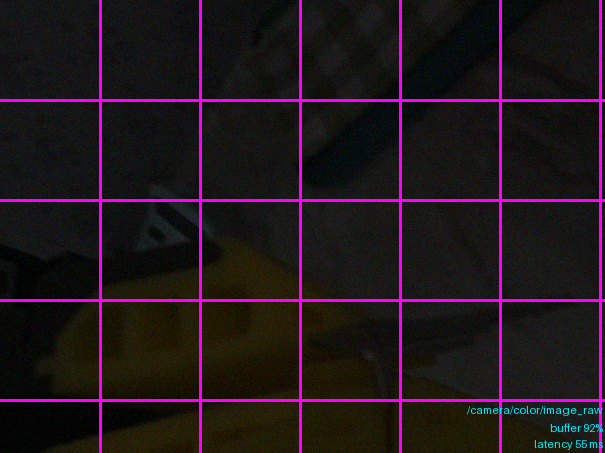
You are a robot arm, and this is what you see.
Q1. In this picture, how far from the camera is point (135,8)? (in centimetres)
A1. 71.6 cm.

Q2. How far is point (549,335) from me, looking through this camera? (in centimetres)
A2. 43.4 cm.

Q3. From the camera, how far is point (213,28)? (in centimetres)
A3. 77.3 cm.

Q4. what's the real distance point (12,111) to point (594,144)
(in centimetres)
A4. 52.0 cm.

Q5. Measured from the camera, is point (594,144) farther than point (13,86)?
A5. No.

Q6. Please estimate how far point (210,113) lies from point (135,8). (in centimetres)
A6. 12.5 cm.

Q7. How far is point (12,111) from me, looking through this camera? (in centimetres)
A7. 69.5 cm.

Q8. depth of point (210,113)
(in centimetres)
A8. 74.2 cm.

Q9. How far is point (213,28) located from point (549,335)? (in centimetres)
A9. 50.0 cm.

